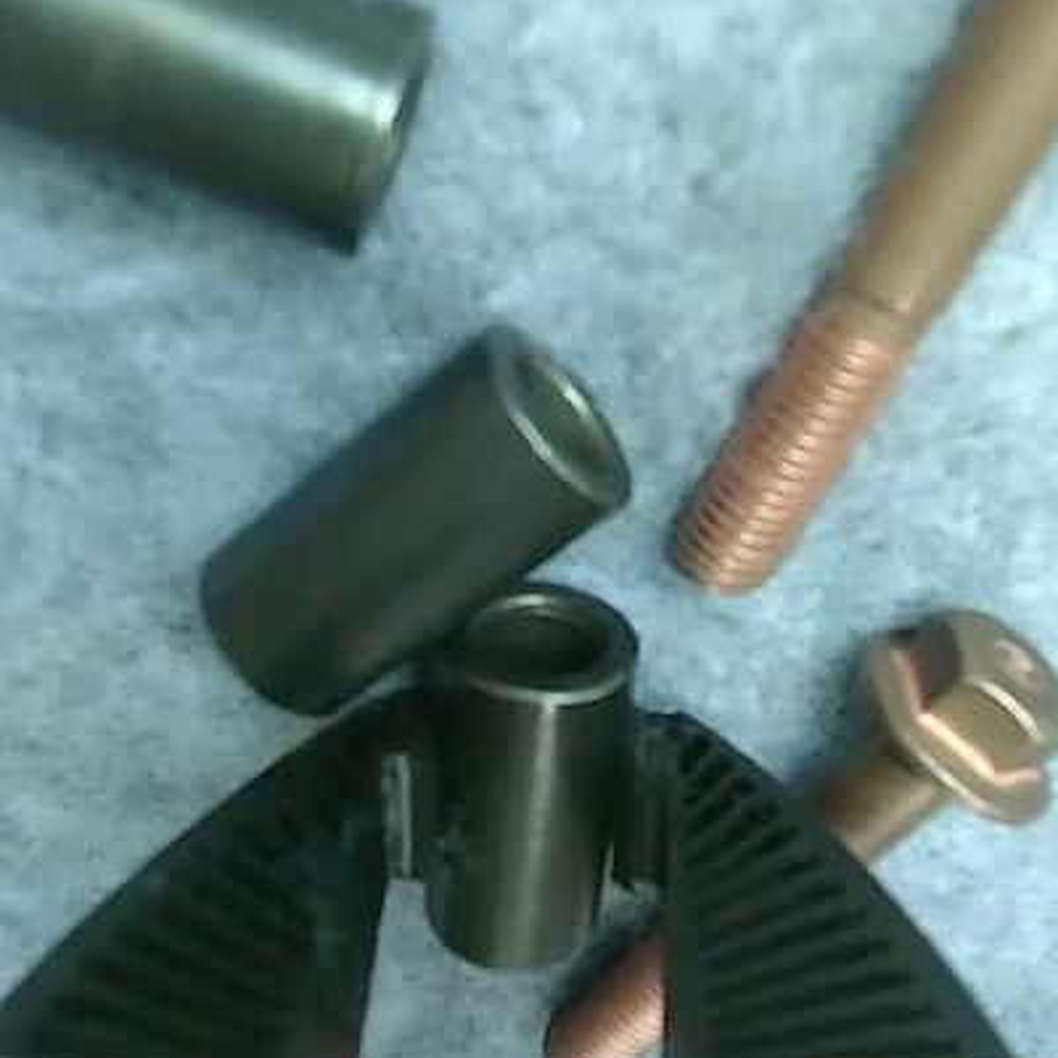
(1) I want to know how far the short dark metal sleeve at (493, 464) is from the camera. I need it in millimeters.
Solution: Approximately 90 mm.
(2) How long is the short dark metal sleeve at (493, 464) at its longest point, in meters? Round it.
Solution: Somewhere around 0.04 m.
